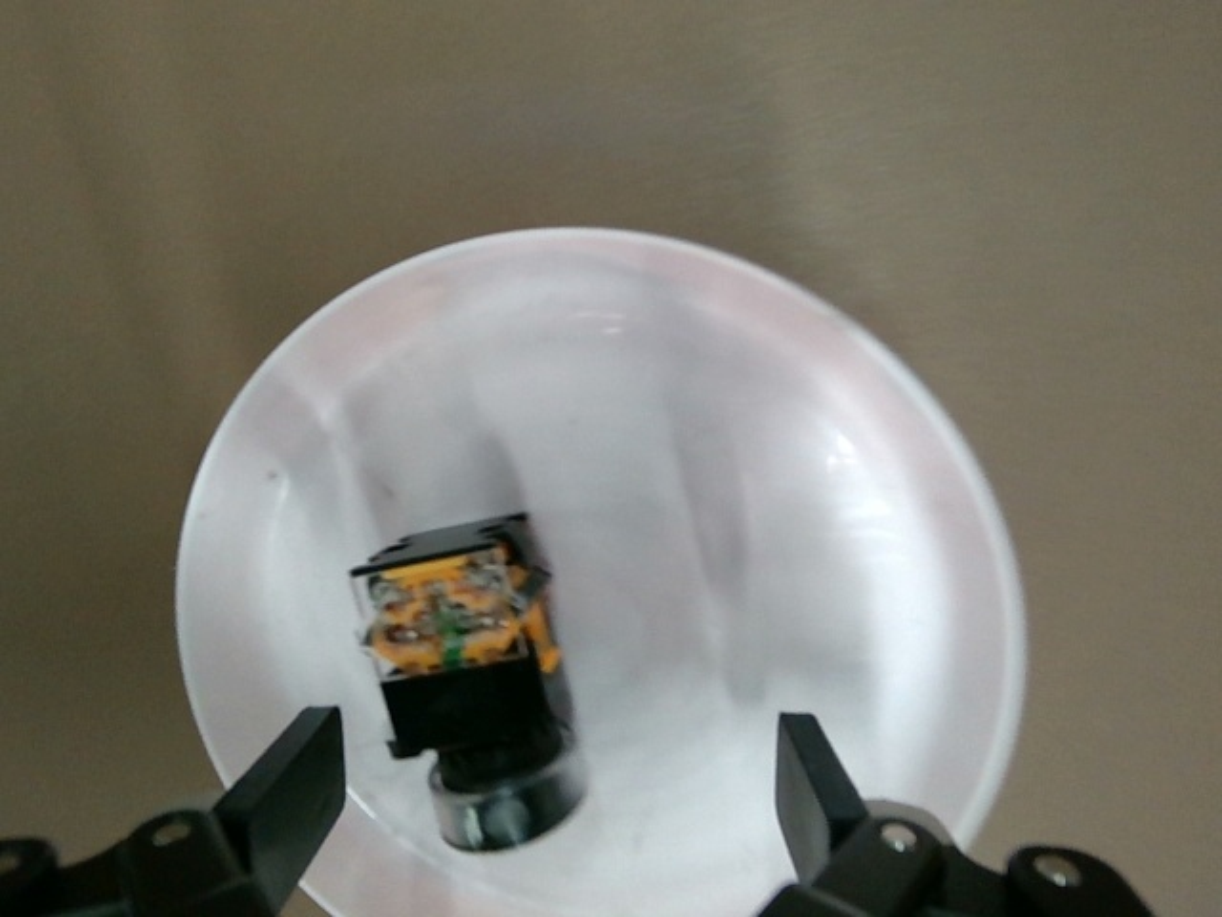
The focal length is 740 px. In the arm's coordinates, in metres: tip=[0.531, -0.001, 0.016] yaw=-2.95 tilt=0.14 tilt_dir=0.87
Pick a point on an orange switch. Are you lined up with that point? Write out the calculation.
Orange switch: pixel (461, 652)
Spot straight below the gripper: (567, 730)
Offset right in the picture: about -0.020 m
Offset up in the picture: about 0.022 m
Picture right, in the arm's axes = (cos(yaw), sin(yaw)) = (cos(-2.95), sin(-2.95)) = (-0.982, -0.190)
Picture up, in the arm's axes = (-sin(yaw), cos(yaw)) = (0.190, -0.982)
Move = offset right * picture right + offset up * picture up = -0.020 * (-0.982, -0.190) + 0.022 * (0.190, -0.982) = (0.024, -0.018) m
New position = tip + move = (0.531, -0.001) + (0.024, -0.018) = (0.555, -0.019) m
Length of the move = sqrt(0.024^2 + (-0.018)^2) = 0.030 m
Lined up (within 0.02 m)? 0.030 >= 0.02, so no
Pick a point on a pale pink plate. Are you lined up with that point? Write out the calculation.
Pale pink plate: pixel (764, 480)
Spot straight below the gripper: (567, 730)
Offset right in the picture: about 0.043 m
Offset up in the picture: about 0.055 m
Picture right, in the arm's axes = (cos(yaw), sin(yaw)) = (cos(-2.95), sin(-2.95)) = (-0.982, -0.190)
Picture up, in the arm's axes = (-sin(yaw), cos(yaw)) = (0.190, -0.982)
Move = offset right * picture right + offset up * picture up = 0.043 * (-0.982, -0.190) + 0.055 * (0.190, -0.982) = (-0.032, -0.062) m
New position = tip + move = (0.531, -0.001) + (-0.032, -0.062) = (0.499, -0.063) m
Length of the move = sqrt((-0.032)^2 + (-0.062)^2) = 0.070 m
Lined up (within 0.02 m)? 0.070 >= 0.02, so no
